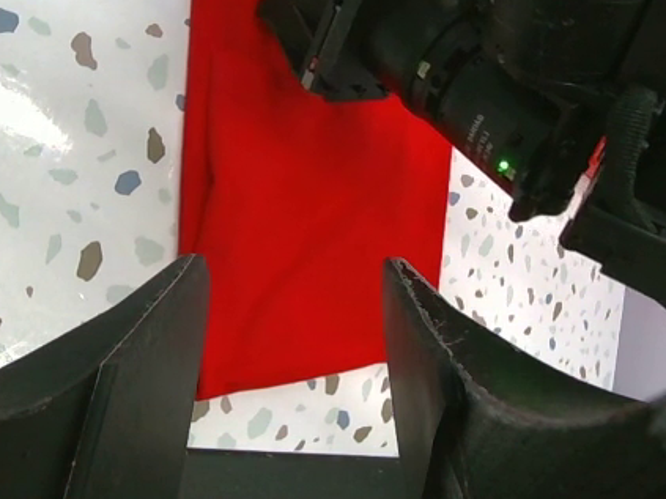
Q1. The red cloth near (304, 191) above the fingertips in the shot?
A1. yes

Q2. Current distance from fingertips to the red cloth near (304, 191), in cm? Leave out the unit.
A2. 26.1

